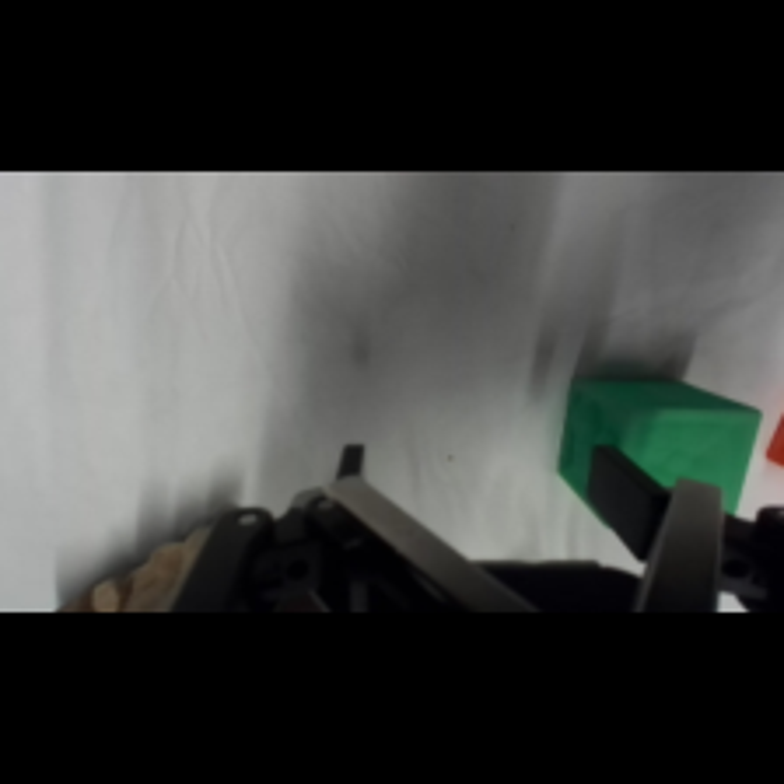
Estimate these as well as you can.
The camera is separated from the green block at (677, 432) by 17.2 centimetres.
